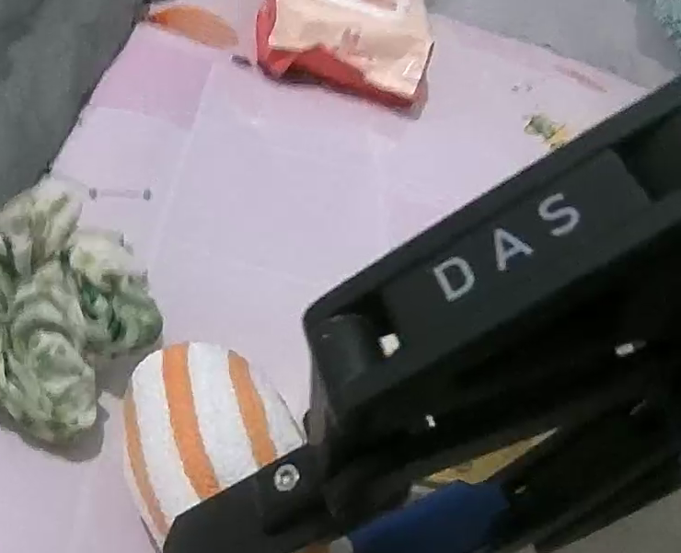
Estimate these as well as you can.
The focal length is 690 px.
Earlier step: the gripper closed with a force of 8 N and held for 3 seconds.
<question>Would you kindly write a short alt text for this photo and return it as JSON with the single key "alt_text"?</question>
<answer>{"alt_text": "A black gripper over a pink surface with a crumpled green and white cloth, an orange and white striped rounded object and a pink and red packet."}</answer>
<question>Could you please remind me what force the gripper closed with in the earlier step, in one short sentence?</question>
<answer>The gripper closed with a force of 8 N.</answer>
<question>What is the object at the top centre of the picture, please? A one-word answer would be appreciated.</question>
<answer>Packet</answer>
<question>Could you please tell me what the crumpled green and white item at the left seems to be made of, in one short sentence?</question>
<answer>It seems to be made of soft fabric.</answer>
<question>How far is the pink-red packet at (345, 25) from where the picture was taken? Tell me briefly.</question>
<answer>Depth: 42.4 cm.</answer>
